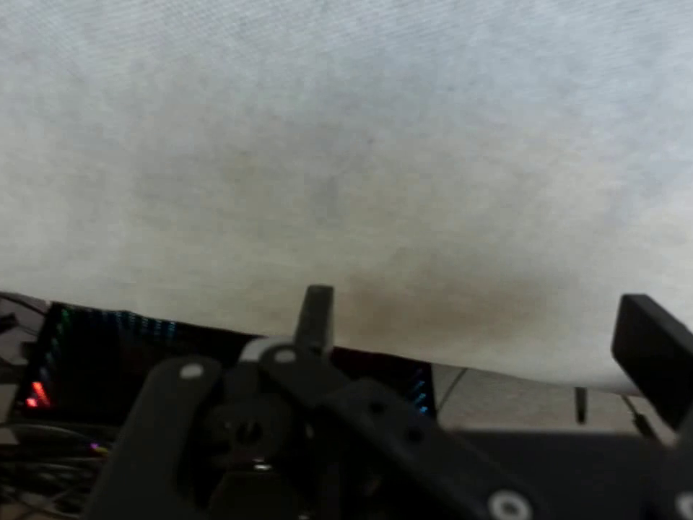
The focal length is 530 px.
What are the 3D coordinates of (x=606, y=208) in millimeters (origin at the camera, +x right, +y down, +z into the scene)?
(95, -19, 191)

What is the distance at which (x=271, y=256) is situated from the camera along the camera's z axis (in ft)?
0.680

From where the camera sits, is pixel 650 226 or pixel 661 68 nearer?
pixel 661 68

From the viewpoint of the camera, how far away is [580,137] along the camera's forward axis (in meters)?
0.164

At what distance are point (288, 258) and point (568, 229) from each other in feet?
0.355

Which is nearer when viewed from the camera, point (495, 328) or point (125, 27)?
point (125, 27)

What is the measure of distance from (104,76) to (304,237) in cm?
8.4

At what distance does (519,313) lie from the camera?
9.73 inches

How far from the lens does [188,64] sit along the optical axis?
0.143m

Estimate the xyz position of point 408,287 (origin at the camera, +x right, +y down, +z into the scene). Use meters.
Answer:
(0.027, 0.012, 0.227)

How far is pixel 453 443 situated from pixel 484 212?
0.123 m

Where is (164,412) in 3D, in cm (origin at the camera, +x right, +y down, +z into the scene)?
(-3.3, 2.8, 9.7)

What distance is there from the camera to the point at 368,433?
0.084 m

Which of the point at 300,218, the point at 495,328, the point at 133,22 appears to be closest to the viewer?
the point at 133,22

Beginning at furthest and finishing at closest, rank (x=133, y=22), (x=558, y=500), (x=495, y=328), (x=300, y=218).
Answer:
(x=495, y=328), (x=300, y=218), (x=133, y=22), (x=558, y=500)

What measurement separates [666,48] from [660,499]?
0.402 ft

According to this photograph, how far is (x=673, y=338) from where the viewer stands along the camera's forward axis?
0.416 feet

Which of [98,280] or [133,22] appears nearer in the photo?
[133,22]

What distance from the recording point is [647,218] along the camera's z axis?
196 millimetres

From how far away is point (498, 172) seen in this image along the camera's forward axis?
0.175 metres

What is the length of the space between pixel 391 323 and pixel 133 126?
142 mm

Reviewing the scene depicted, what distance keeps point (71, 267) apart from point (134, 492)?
152 mm

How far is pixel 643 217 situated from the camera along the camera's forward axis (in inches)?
7.68
